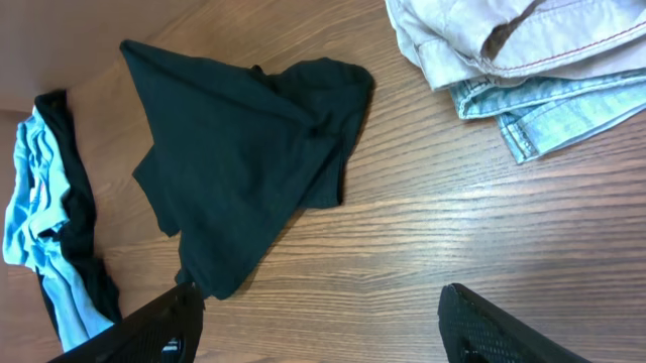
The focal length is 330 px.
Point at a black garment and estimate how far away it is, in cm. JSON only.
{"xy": [254, 130], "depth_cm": 40.0}
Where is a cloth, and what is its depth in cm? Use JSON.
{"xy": [36, 217], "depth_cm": 64.5}
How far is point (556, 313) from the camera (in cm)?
26.0
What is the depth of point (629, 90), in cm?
23.2
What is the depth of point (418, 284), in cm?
31.6
